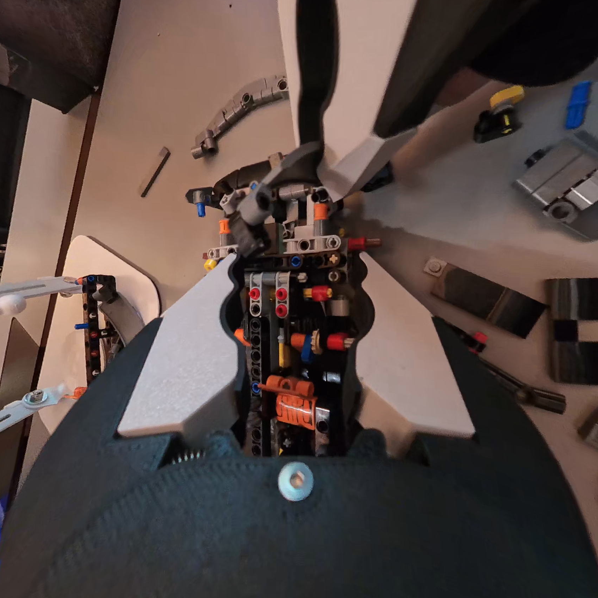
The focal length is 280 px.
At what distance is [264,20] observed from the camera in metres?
0.180

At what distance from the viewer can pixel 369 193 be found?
15.1 cm

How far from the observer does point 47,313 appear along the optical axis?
34.3 cm

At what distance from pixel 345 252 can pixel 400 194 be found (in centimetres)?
4.5

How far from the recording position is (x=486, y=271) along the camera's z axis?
0.127 meters

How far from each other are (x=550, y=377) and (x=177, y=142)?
277 millimetres

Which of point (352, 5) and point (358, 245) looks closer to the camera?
point (352, 5)

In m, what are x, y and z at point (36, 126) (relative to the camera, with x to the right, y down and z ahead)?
(-0.336, -0.222, 0.353)

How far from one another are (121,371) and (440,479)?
0.075m

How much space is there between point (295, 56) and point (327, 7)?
14 mm

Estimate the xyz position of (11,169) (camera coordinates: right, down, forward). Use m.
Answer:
(-0.907, -0.409, 0.876)

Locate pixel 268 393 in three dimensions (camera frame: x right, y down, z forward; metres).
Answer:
(-0.015, 0.046, 0.143)

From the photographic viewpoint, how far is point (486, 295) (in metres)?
0.123

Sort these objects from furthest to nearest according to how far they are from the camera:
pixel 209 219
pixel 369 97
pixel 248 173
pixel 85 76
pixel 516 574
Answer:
pixel 85 76
pixel 209 219
pixel 248 173
pixel 369 97
pixel 516 574

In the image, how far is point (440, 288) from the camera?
13.2 cm

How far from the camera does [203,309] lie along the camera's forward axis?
95mm

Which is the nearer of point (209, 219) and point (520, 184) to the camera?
point (520, 184)

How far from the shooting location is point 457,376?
7.3 cm

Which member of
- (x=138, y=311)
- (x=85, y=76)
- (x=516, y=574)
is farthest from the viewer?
(x=85, y=76)

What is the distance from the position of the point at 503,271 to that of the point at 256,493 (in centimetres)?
13.0

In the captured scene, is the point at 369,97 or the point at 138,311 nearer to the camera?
the point at 369,97

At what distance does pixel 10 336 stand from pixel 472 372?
0.550m

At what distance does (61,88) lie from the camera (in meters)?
0.275
